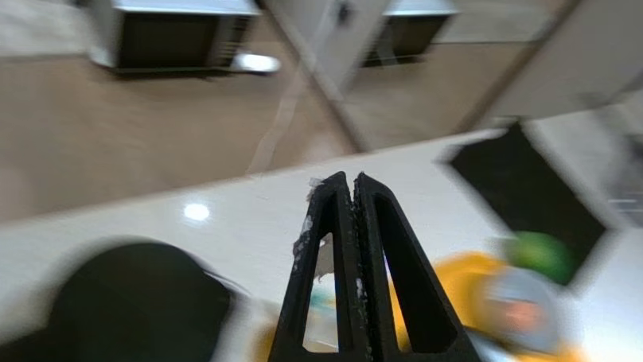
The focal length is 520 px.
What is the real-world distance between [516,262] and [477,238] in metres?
0.07

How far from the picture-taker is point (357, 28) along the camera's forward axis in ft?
6.20

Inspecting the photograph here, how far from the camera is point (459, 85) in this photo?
2.68 meters

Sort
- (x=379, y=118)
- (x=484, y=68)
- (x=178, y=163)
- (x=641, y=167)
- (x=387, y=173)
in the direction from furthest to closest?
(x=484, y=68) > (x=379, y=118) > (x=178, y=163) > (x=641, y=167) > (x=387, y=173)

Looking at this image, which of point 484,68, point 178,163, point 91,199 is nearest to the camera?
point 91,199

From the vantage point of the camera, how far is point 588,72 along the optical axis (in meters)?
1.28

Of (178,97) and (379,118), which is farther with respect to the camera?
(379,118)

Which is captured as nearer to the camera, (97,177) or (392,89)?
(97,177)

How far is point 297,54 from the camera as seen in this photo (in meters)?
2.30

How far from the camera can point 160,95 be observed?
1.86 metres

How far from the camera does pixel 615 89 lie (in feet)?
4.04

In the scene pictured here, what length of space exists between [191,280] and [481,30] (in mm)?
2997

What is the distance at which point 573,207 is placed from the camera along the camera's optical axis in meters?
0.90

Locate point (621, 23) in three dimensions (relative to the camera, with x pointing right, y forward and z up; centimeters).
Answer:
(67.8, 120.7, 35.5)

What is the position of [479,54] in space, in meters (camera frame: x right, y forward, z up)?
(0.888, 2.993, 0.712)

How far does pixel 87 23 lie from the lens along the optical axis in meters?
1.93

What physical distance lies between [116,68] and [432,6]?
142.3 cm

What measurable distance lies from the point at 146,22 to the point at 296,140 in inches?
26.41

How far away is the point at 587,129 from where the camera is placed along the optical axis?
107.8 centimetres

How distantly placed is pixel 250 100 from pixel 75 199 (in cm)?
80.0

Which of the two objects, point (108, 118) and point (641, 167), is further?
point (108, 118)

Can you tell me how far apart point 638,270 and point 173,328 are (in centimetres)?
83.6

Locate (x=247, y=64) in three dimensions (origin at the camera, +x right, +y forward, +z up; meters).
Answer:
(-0.306, 2.126, 0.475)
